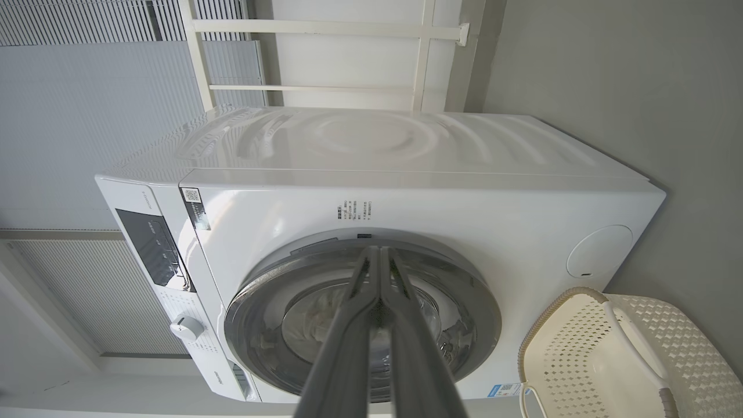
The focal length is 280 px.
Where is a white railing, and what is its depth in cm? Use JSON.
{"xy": [424, 31], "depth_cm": 94.5}
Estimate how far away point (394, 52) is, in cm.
100.4
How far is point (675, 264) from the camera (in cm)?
38.0
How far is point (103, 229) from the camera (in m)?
1.190
